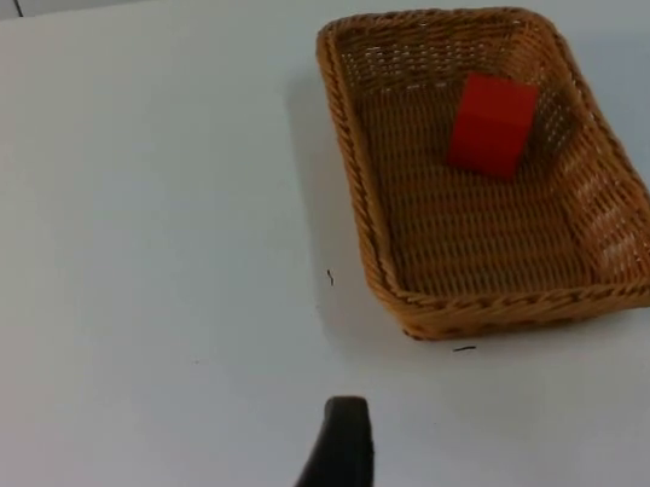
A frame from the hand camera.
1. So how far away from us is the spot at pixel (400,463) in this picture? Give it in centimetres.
The camera is 41.7 centimetres from the spot at pixel (400,463).
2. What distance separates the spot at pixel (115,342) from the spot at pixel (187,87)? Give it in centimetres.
26.0 centimetres
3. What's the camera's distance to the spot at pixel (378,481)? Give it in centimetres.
Somewhere near 41.0 centimetres.
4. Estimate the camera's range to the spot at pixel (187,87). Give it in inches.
The spot at pixel (187,87) sits about 25.1 inches away.
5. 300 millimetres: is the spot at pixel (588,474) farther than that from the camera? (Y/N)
Y
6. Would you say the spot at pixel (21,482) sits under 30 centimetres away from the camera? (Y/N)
N
